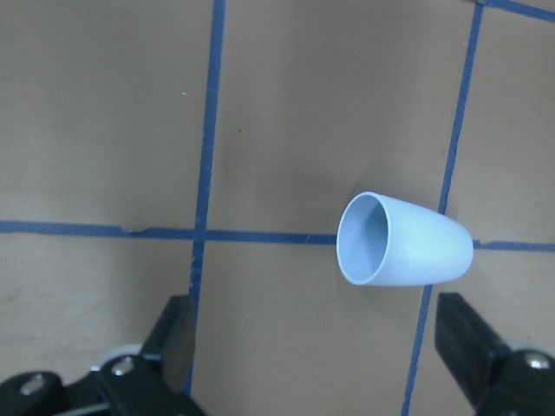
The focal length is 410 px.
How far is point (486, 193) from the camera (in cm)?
42.6
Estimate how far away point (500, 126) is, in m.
0.416
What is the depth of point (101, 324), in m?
0.344
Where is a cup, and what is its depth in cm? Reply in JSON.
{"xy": [394, 242], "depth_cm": 31.8}
